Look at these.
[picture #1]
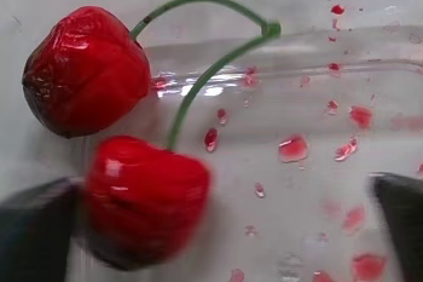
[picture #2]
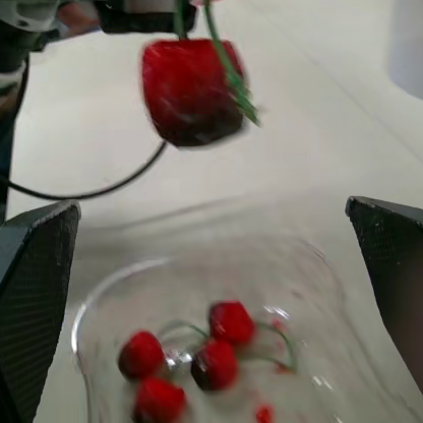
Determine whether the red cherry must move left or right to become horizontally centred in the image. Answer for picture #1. Right
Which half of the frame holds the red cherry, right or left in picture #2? Left
